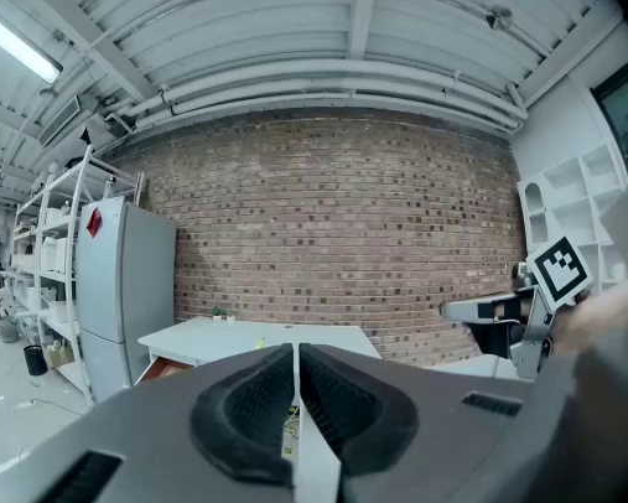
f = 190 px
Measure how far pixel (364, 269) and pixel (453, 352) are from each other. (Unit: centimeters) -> approx. 106.3 cm
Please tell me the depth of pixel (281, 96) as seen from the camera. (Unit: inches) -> approx. 48.3 in
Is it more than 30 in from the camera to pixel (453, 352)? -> yes
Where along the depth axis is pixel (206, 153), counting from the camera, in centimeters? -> approx. 135.5 cm
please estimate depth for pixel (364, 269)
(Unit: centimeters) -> approx. 129.5 cm
